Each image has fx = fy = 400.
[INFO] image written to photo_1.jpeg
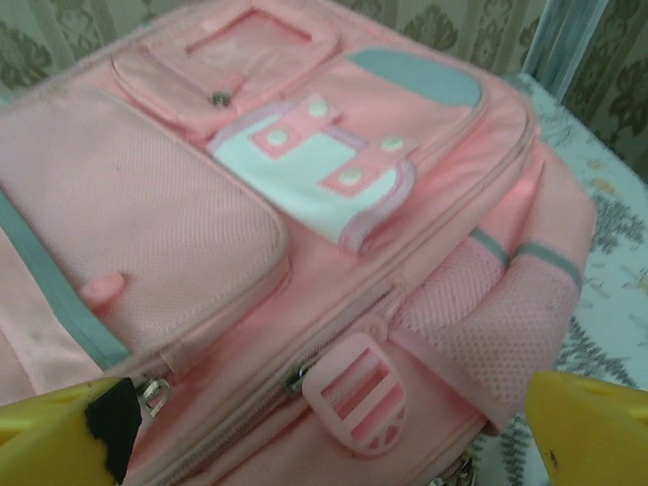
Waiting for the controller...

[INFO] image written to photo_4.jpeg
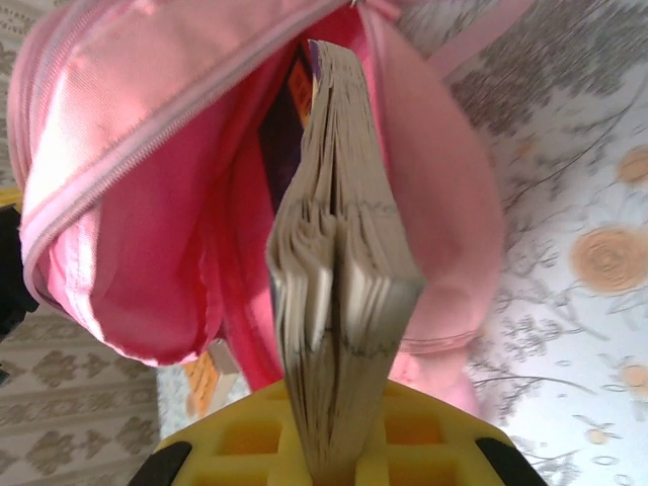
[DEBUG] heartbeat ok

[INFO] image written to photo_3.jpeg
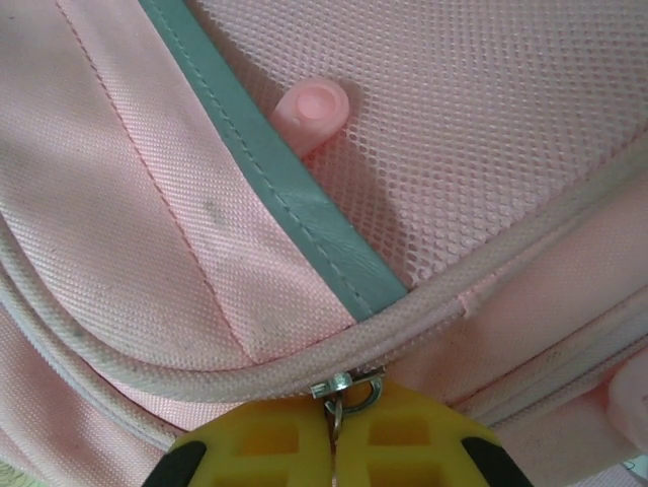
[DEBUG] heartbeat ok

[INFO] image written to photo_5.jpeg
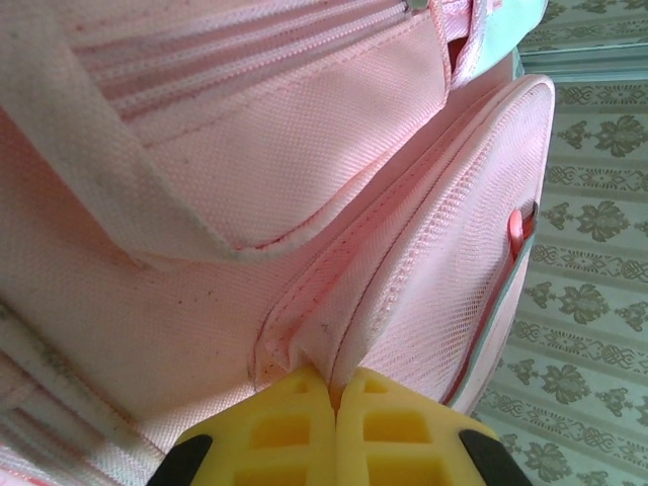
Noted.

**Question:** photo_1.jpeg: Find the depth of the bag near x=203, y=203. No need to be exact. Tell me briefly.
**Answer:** Approximately 20 centimeters.

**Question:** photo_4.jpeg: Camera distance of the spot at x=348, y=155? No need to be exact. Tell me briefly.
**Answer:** Around 7 centimeters.

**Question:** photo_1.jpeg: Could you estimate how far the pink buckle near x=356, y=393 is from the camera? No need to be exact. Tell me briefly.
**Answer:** Roughly 14 centimeters.

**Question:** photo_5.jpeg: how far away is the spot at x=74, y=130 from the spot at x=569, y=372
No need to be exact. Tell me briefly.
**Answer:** Close to 78 centimeters.

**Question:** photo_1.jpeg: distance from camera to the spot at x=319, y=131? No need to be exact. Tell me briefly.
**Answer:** Its depth is about 23 centimeters.

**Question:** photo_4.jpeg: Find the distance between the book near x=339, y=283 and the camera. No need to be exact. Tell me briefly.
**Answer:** I'd estimate 5 centimeters.

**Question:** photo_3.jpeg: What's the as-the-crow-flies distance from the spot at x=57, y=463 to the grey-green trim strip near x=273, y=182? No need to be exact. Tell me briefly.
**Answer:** The distance is about 10 centimeters.

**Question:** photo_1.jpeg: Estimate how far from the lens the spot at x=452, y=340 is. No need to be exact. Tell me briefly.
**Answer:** Approximately 16 centimeters.

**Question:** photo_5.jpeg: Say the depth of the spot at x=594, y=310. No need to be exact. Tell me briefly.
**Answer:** Roughly 64 centimeters from the viewpoint.

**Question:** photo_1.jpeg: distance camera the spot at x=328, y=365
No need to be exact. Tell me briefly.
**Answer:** Somewhere near 14 centimeters.

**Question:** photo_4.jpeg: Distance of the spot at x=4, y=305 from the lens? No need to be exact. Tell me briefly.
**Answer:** Somewhere near 21 centimeters.

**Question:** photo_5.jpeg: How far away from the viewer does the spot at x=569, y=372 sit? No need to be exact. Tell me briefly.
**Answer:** Close to 66 centimeters.

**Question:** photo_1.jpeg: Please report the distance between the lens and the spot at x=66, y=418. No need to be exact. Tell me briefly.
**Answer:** The spot at x=66, y=418 sits about 7 centimeters away.

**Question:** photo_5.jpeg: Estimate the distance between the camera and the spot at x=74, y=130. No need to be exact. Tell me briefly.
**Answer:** Roughly 6 centimeters.

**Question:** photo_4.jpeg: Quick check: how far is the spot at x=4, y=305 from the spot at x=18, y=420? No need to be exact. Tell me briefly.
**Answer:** roughly 63 centimeters

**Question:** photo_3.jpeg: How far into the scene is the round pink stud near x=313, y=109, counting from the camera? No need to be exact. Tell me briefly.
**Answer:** Close to 8 centimeters.

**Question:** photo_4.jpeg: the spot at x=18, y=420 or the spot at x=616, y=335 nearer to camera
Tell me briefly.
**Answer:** The spot at x=616, y=335, it seems.

